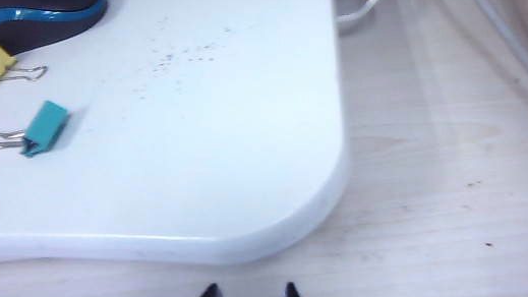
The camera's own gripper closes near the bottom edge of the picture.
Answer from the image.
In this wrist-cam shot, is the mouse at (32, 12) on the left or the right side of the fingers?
left

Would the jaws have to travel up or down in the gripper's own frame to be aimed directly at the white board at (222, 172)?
down

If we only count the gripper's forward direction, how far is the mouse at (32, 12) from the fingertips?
21.8 cm

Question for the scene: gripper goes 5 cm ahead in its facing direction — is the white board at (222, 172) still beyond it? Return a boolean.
true

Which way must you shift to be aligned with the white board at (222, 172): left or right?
left

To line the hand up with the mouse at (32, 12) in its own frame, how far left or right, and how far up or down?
16.5 cm to the left / 2.0 cm down

